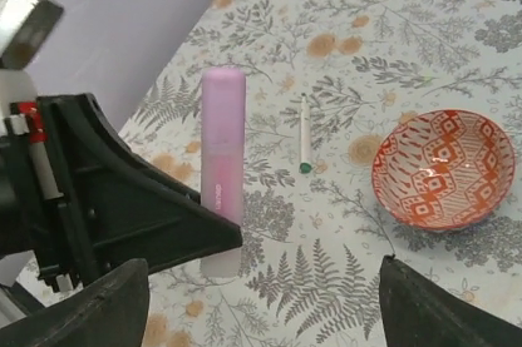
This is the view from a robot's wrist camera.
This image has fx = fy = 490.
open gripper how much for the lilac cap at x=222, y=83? 2.3 cm
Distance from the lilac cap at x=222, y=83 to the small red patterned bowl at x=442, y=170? 28.1 cm
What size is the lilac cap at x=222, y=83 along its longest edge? 4.0 cm
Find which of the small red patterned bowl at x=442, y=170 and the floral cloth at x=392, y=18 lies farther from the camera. the floral cloth
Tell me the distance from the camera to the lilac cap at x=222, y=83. 25.8 cm
